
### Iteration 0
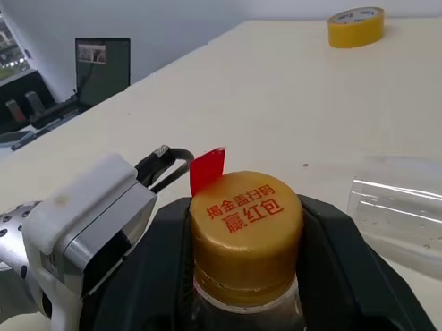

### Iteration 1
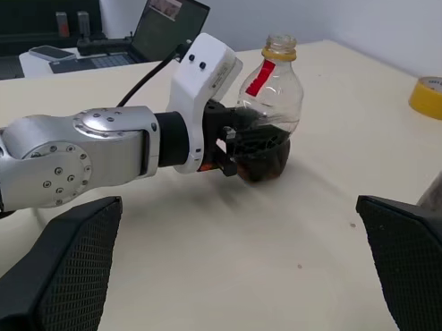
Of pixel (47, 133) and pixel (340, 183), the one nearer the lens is pixel (47, 133).
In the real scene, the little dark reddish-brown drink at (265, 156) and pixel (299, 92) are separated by 7.2 cm, point to point.
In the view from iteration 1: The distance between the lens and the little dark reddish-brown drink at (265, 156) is 36.7 cm.
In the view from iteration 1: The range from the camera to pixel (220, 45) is 28.2 cm.
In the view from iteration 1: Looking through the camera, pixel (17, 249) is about 29.1 cm away.
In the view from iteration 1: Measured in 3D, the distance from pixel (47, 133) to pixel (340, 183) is 31.2 cm.
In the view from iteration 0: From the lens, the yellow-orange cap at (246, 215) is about 8.5 cm away.
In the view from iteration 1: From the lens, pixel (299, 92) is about 36.1 cm away.
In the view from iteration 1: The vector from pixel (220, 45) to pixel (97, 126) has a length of 11.4 cm.
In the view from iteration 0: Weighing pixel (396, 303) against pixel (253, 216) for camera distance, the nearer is pixel (396, 303).
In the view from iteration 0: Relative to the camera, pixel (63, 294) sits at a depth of 13.9 cm.
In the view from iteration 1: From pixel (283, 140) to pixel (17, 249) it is 26.8 cm.
